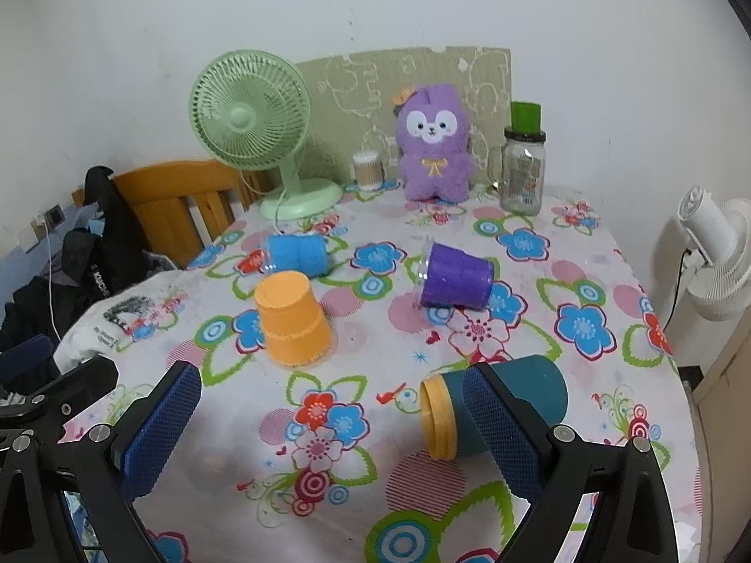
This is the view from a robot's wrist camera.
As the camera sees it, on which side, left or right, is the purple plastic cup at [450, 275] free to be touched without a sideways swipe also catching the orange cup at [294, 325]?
right
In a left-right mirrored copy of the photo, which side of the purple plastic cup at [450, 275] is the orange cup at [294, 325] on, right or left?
right
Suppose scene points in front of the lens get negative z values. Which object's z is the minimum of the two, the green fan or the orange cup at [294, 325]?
the green fan
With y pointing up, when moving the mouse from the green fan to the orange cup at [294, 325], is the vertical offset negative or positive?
negative
